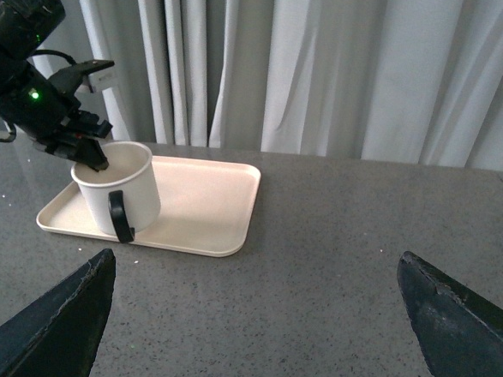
Prompt: my fingertips and the mug @ (x=121, y=193): how far apart in inches? No need to be exact.
Response: 13 inches

